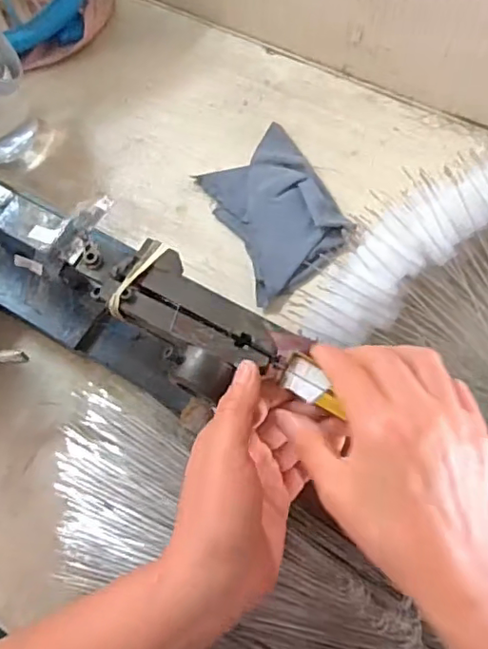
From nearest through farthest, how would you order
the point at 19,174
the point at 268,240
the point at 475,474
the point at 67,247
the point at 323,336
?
the point at 475,474
the point at 67,247
the point at 323,336
the point at 268,240
the point at 19,174

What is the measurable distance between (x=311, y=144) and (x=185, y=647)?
18.09 inches

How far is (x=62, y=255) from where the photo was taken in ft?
1.227

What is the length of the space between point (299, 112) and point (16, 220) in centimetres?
34.9

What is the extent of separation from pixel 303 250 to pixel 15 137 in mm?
346

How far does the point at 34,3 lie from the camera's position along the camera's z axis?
624 millimetres

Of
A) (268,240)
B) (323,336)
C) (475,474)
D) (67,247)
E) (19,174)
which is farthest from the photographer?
(19,174)

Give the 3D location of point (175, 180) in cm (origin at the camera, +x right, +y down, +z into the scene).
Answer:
(-7.3, -15.6, 56.9)

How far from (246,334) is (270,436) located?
64 mm

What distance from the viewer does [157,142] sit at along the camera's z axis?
0.587m

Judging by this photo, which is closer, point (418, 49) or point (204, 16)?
point (418, 49)

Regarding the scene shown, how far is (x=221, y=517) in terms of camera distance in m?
0.295

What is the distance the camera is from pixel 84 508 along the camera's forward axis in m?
0.462

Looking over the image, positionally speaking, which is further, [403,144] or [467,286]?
[403,144]

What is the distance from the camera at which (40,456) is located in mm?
493

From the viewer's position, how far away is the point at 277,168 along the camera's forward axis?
21.93 inches

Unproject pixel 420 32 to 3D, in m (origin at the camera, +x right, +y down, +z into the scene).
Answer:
(0.174, -0.289, 0.510)

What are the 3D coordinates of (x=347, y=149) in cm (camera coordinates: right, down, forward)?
(11.1, -19.1, 57.4)

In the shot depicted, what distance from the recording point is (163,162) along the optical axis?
1.893 ft

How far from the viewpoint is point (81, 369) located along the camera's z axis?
50.9 cm

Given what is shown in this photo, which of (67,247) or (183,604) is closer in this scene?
(183,604)

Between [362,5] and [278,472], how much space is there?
44.7 centimetres

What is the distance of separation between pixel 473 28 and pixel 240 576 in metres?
0.489
